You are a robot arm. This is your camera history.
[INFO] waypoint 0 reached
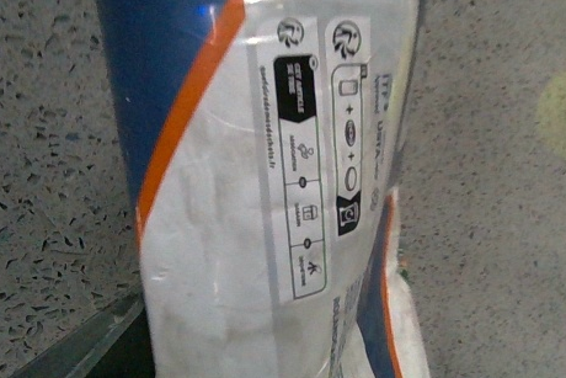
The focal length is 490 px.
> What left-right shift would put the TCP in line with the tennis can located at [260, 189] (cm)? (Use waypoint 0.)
1.6 centimetres left
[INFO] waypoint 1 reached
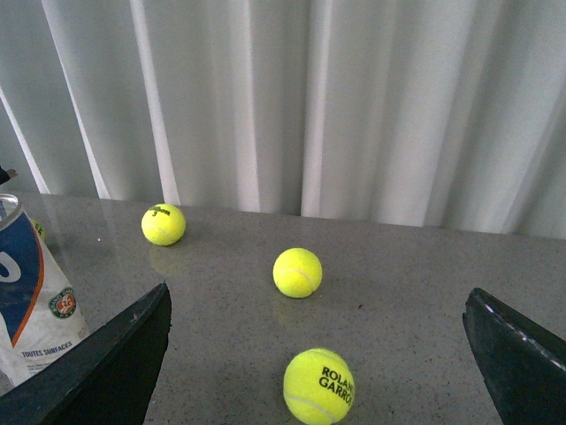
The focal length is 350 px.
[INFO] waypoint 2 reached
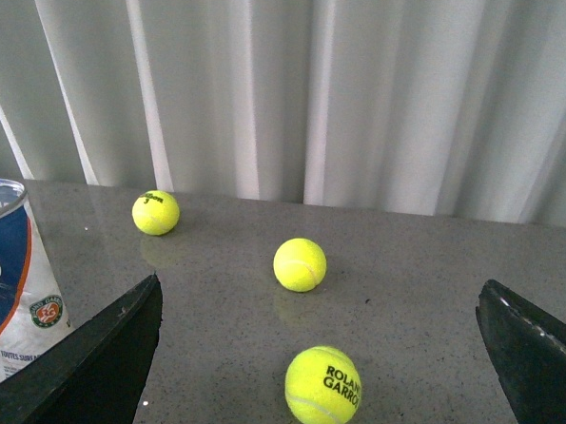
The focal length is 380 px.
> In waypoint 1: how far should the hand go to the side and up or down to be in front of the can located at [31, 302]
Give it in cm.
18.7 centimetres left, 10.7 centimetres down
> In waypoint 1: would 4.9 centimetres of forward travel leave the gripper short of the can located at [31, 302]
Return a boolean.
true
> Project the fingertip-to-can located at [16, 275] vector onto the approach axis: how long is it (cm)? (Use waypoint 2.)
~10.8 centimetres
